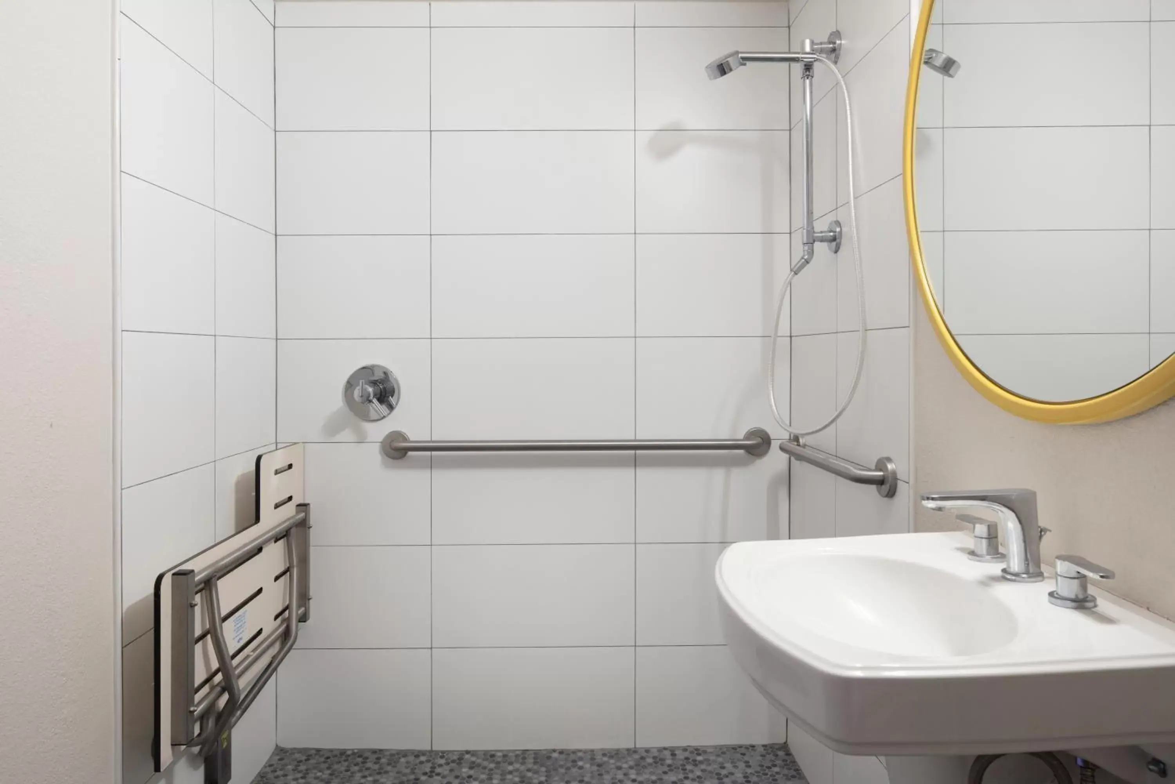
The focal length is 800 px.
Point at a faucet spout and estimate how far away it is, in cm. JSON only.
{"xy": [1009, 523], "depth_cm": 116.3}
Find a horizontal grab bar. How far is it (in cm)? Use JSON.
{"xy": [747, 445], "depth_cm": 210.2}
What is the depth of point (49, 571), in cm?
132.2
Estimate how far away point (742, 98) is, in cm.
212.6
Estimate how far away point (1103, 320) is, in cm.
109.9
